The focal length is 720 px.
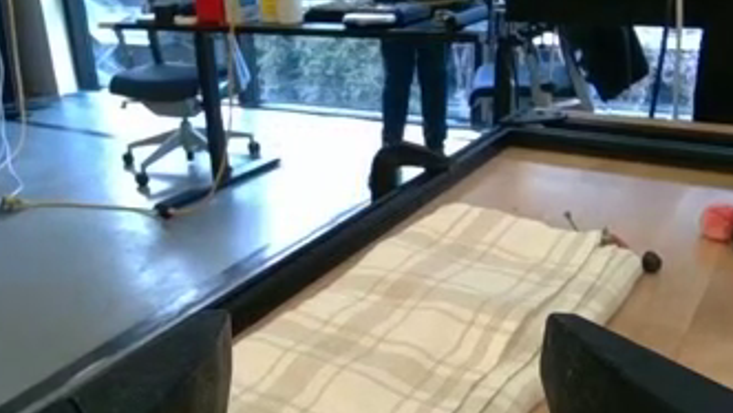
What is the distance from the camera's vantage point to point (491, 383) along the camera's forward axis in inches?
13.71

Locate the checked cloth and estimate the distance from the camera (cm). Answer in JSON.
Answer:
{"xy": [411, 350], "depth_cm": 37.1}

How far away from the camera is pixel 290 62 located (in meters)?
4.071

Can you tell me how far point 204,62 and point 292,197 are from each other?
67.0 centimetres

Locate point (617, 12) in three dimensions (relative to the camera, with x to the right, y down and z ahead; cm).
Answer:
(37.3, -29.0, 109.3)

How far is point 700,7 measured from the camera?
1009 millimetres

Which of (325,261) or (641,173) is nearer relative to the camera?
(325,261)

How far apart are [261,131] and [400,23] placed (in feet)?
5.660

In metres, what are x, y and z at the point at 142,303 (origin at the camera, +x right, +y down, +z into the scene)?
(-0.693, 0.300, 2.165)

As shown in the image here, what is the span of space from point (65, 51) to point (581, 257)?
4524 mm

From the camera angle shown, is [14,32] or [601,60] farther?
[14,32]

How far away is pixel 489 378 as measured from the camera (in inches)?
13.84

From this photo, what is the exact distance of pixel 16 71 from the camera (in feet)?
13.176

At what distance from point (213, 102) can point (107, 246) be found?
80.6 centimetres

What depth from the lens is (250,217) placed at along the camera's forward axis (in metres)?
2.771

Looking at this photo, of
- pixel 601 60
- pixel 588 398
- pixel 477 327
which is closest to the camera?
pixel 588 398

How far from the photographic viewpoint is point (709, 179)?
0.683m

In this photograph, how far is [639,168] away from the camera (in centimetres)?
71.8
